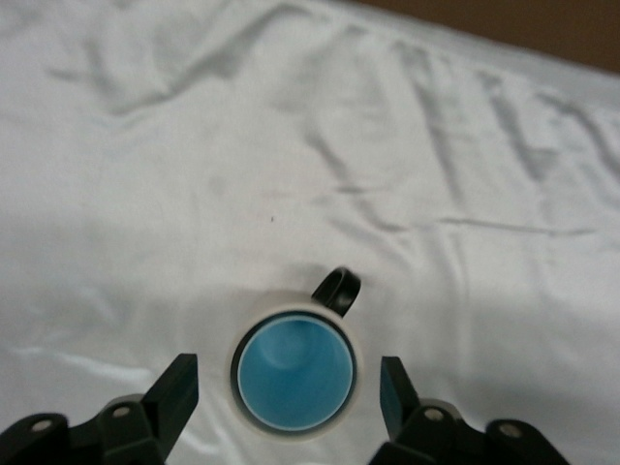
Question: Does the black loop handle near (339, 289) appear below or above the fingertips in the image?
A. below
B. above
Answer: B.

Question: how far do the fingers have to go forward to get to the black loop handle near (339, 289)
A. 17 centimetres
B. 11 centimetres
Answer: B.

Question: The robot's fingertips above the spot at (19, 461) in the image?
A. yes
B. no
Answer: A.

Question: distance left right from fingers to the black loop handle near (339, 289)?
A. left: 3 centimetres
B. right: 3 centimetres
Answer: B.

